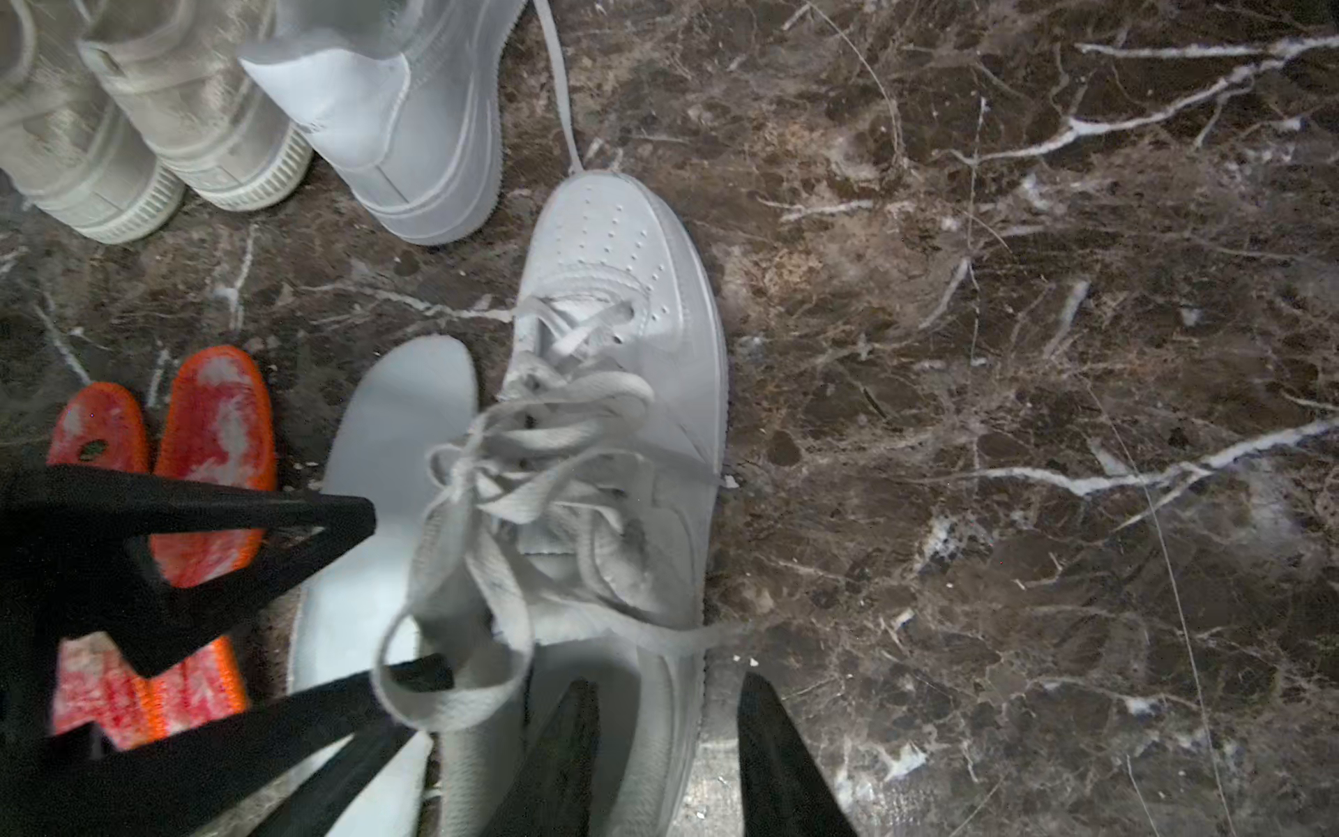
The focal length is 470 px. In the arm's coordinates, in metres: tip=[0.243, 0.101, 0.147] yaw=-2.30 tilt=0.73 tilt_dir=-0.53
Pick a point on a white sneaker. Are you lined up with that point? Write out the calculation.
White sneaker: at (569, 521)
Spot straight below the gripper: (713, 618)
Offset right in the image ~ -0.034 m
Offset up in the image ~ 0.035 m
Image right, in the arm's axes = (cos(yaw), sin(yaw)) = (cos(-2.30), sin(-2.30)) = (-0.666, -0.746)
Image up, in the arm's axes = (-sin(yaw), cos(yaw)) = (0.746, -0.666)
Move = offset right * image right + offset up * image up = -0.034 * (-0.666, -0.746) + 0.035 * (0.746, -0.666) = (0.049, 0.002) m
Goal = tip + move = (0.243, 0.101) + (0.049, 0.002) = (0.292, 0.103) m
Length of the move = sqrt(0.049**2 + 0.002**2) = 0.049 m
Lined up (within 0.02 m)? 0.049 >= 0.02, so no
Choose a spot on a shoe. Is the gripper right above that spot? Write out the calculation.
Shoe: at (123, 193)
Spot straight below the gripper: (713, 618)
Offset right in the image ~ -0.371 m
Offset up in the image ~ 0.233 m
Image right, in the arm's axes = (cos(yaw), sin(yaw)) = (cos(-2.30), sin(-2.30)) = (-0.666, -0.746)
Image up, in the arm's axes = (-sin(yaw), cos(yaw)) = (0.746, -0.666)
Move = offset right * image right + offset up * image up = -0.371 * (-0.666, -0.746) + 0.233 * (0.746, -0.666) = (0.421, 0.122) m
Goal = tip + move = (0.243, 0.101) + (0.421, 0.122) = (0.664, 0.223) m
Length of the move = sqrt(0.421**2 + 0.122**2) = 0.438 m
Lined up (within 0.02 m)? 0.438 >= 0.02, so no
